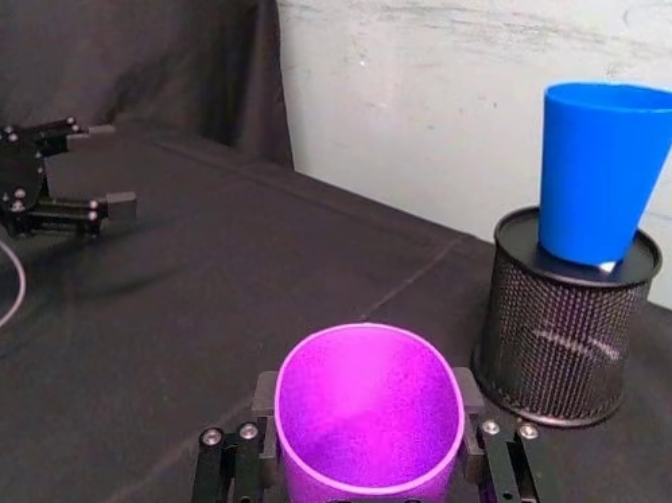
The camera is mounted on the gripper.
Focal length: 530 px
Where along the depth axis is the purple cup at (x=365, y=422), counting from the camera (cm)? A rough figure will do.
17 cm.
Figure out the length of the blue cup at (x=605, y=172). Measure in cm. A rough figure will do.
10 cm.
How far is the blue cup at (x=605, y=172) from me, looking through this camera (cm)? A rough figure will do.
24 cm.
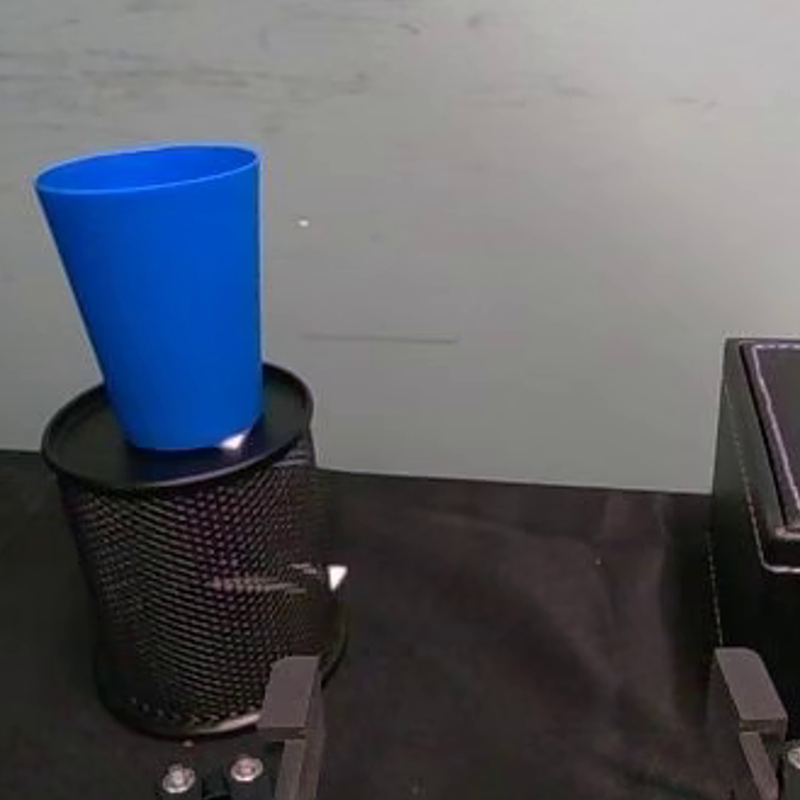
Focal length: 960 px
Where along the depth axis is the blue cup, counting from the camera (cm)? A rough figure will do.
26 cm.
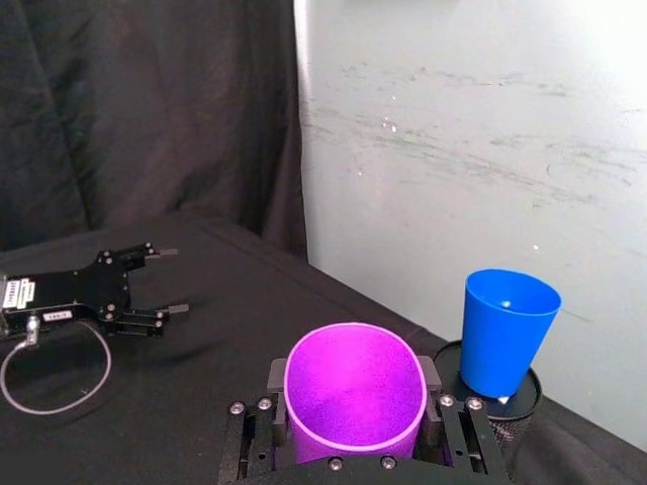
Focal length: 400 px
Where along the depth axis is the purple cup at (x=353, y=394), counting from the camera (cm)? A rough figure will do.
17 cm.
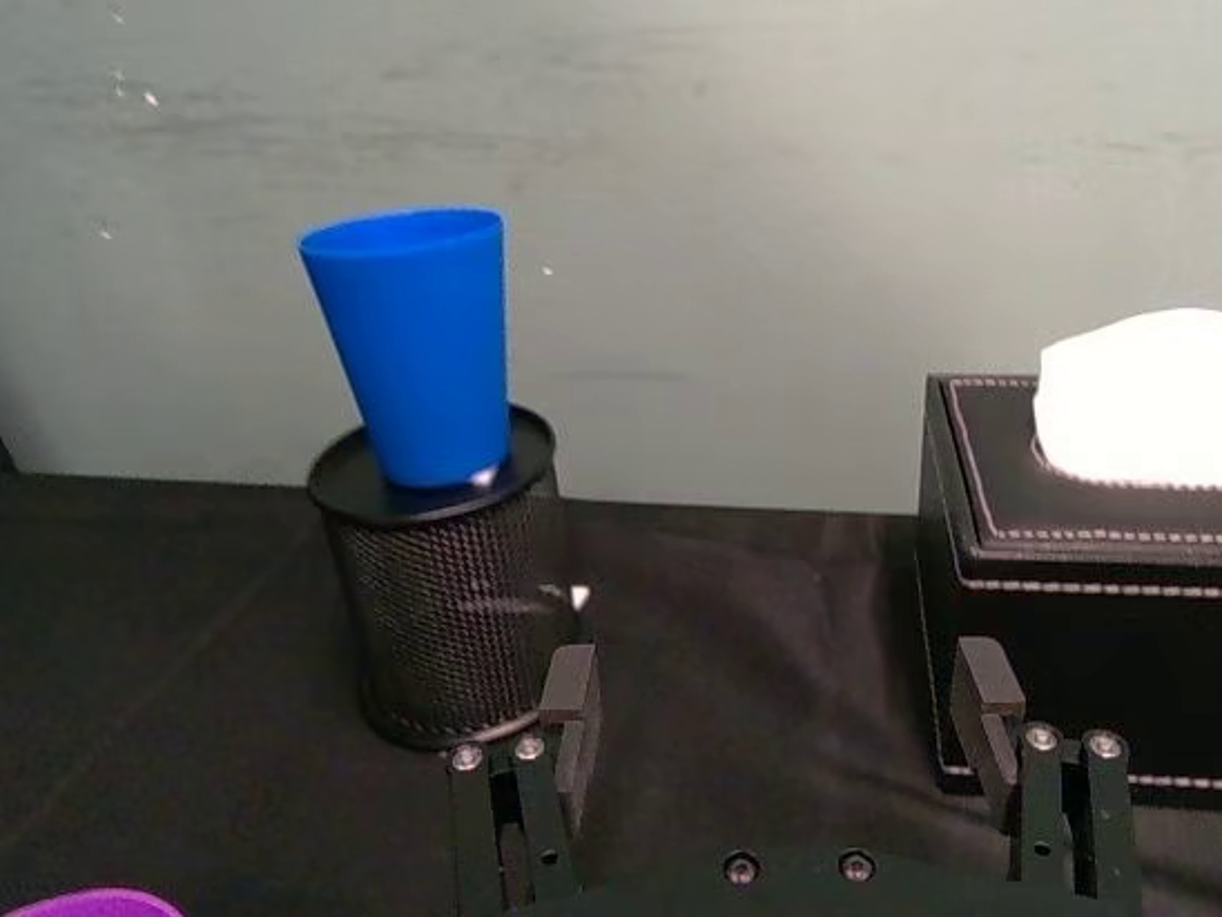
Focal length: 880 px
Where along the depth axis is the blue cup, counting from the camera (cm)? A rough figure will do.
26 cm.
